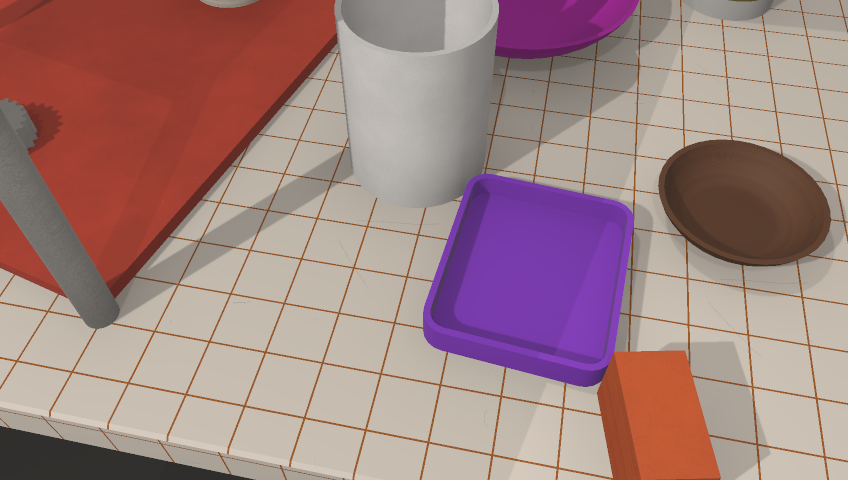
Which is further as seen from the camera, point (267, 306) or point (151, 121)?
point (151, 121)

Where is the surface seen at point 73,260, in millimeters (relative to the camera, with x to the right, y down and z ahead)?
(-148, 9, 306)

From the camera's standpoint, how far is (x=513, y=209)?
38.6 cm

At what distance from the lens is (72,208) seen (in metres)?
0.38

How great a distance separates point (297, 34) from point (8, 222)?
20.6 cm

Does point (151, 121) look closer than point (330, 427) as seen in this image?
No

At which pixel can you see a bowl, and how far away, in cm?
(743, 203), 38.8 cm

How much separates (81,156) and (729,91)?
386 millimetres

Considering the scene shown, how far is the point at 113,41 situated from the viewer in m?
0.47

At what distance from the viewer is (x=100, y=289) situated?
1.078 ft

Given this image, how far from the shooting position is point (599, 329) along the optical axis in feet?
1.12

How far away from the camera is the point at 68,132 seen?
0.41 meters

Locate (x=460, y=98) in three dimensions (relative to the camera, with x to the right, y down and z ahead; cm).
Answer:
(1.7, -6.6, 33.8)

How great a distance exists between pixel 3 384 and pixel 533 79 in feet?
1.09

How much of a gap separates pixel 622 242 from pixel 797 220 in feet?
0.31

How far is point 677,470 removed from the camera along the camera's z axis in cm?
26.4

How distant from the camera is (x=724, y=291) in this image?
0.36m

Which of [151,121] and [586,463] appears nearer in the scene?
[586,463]
